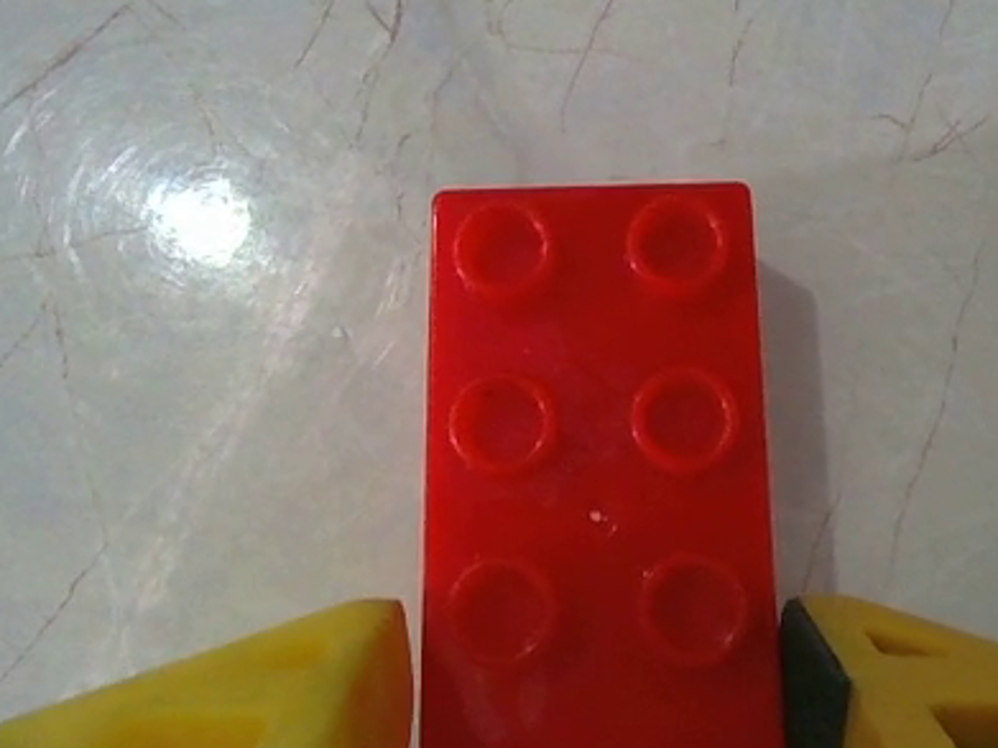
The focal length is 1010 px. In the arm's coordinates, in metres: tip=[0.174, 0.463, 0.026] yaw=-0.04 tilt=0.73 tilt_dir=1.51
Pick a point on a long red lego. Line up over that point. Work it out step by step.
Long red lego: pixel (603, 677)
Where the gripper would land: (598, 657)
Gap right in the picture ≈ 0.000 m
Gap up in the picture ≈ -0.001 m
Picture right, in the arm's axes = (cos(yaw), sin(yaw)) = (cos(-0.04), sin(-0.04)) = (0.999, -0.040)
Picture up, in the arm's axes = (-sin(yaw), cos(yaw)) = (0.040, 0.999)
Move = gap right · picture right + gap up · picture up = 0.000 · (0.999, -0.040) + (-0.001) · (0.040, 0.999) = (0.000, -0.001) m
New position = tip + move = (0.174, 0.463) + (0.000, -0.001) = (0.174, 0.462) m
Distance to move = √(0.000² + (-0.001)²) = 0.001 m
Lined up before moving (within 0.02 m)? 0.001 < 0.02, so yes
